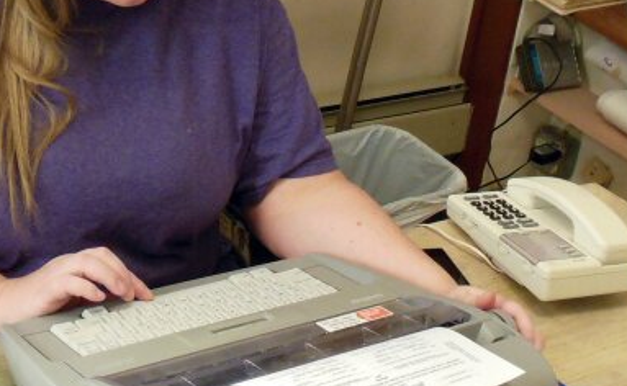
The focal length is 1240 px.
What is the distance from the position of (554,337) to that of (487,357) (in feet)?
1.02

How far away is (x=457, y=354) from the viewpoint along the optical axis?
3.56 feet

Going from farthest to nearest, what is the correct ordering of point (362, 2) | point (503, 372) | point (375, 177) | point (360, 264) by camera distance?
point (362, 2)
point (375, 177)
point (360, 264)
point (503, 372)

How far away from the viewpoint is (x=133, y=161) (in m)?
1.34

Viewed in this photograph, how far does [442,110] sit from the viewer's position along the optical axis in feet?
9.71

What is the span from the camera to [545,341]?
137cm

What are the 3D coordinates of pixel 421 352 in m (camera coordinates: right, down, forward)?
(0.09, 0.14, 1.08)

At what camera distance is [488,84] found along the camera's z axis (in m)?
2.98

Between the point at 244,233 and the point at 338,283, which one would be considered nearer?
the point at 338,283

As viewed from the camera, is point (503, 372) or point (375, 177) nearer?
point (503, 372)

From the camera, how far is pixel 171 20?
1377 mm

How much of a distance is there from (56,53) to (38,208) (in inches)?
6.6

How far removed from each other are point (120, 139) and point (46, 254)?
15 centimetres

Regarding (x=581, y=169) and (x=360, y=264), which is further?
(x=581, y=169)

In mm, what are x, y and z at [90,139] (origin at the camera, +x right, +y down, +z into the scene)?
(-238, -57, 1314)

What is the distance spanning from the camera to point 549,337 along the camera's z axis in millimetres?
1374

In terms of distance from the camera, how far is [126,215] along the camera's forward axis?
1360 millimetres

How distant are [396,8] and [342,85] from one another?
0.21 metres

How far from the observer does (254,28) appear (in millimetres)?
1442

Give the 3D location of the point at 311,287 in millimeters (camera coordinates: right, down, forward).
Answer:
(-2, 93, 1227)

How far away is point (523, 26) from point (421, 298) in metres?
1.78

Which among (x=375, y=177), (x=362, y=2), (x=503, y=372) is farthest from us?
(x=362, y=2)

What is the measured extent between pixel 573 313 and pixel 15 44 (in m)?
0.68
